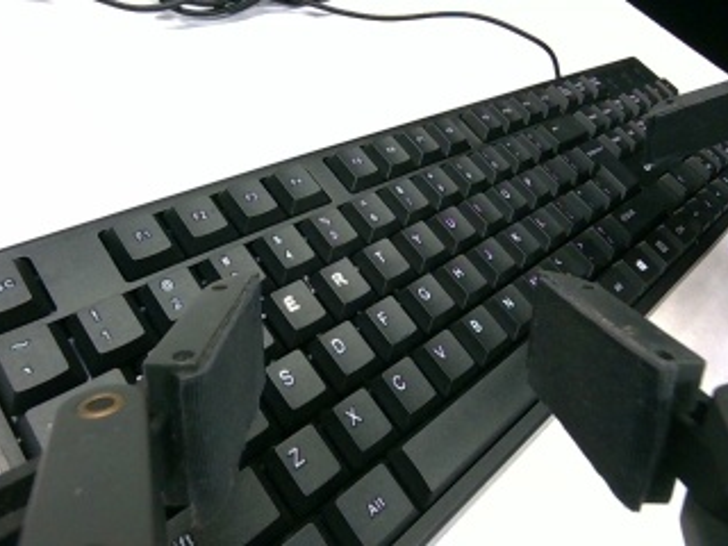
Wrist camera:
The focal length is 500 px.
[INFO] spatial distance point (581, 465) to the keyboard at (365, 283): 10.1 centimetres
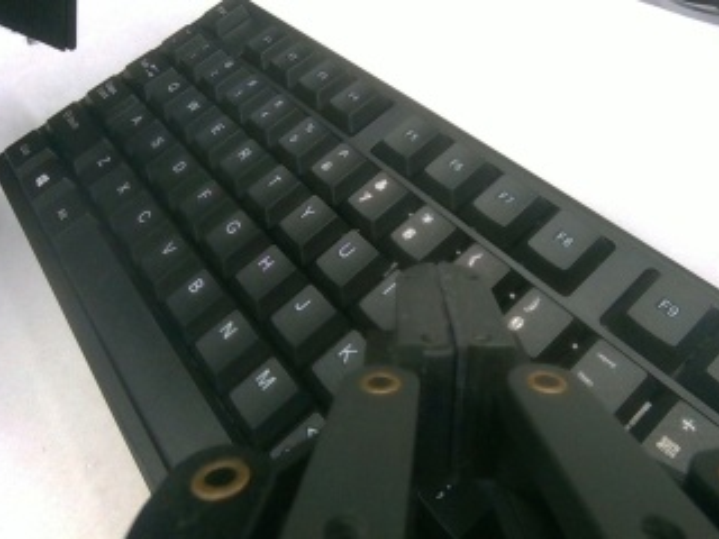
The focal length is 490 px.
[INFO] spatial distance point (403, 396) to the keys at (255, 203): 10.3 centimetres
